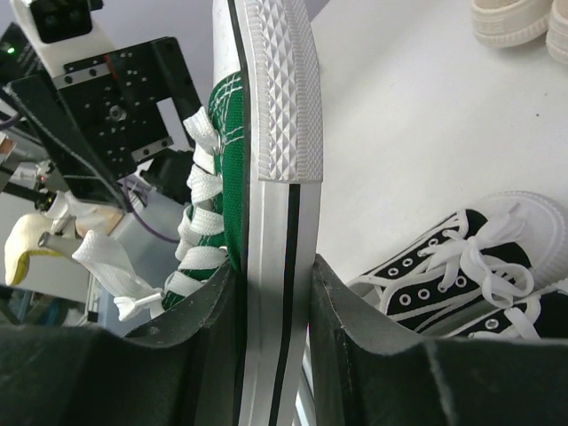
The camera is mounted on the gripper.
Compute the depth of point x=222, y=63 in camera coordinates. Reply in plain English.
Around 12.6 centimetres.
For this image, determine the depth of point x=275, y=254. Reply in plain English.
Its depth is about 11.4 centimetres.
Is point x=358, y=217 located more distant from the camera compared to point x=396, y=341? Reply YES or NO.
YES
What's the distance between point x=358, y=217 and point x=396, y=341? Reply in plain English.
It comes to 38.5 centimetres.
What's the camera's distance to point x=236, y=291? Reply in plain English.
Its depth is about 10.7 centimetres.
